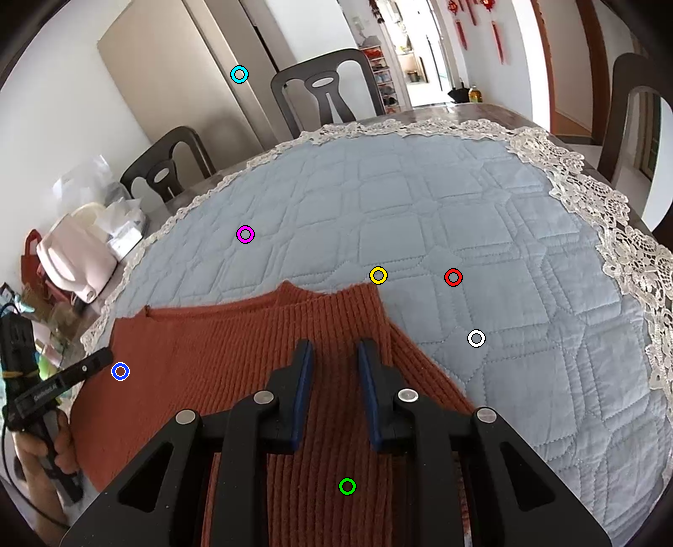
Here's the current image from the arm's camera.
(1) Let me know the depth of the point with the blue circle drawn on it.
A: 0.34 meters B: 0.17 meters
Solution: B
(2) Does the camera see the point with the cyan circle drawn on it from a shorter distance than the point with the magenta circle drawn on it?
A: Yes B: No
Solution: B
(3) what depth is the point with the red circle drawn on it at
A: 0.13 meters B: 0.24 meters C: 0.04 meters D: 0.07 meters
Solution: A
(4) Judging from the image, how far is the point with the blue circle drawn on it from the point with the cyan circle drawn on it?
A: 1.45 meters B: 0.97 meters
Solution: B
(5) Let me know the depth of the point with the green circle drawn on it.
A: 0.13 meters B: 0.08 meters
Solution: B
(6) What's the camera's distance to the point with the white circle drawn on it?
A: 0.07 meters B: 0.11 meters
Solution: B
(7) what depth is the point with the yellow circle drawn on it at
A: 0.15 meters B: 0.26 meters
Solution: A
